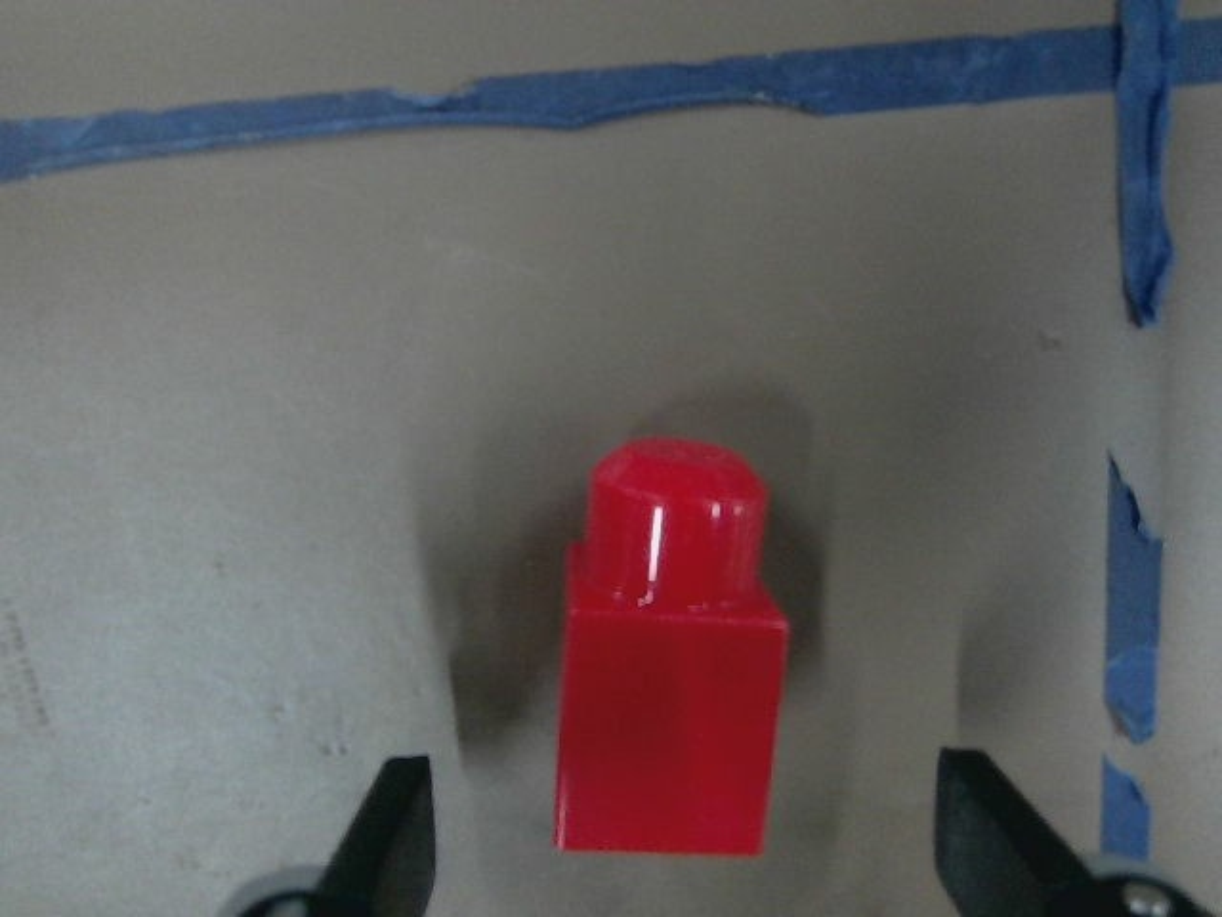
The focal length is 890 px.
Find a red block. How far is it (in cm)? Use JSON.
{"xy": [676, 635], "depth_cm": 12.3}
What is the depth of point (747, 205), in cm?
14.1
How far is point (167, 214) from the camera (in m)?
0.136
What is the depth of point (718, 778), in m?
0.127
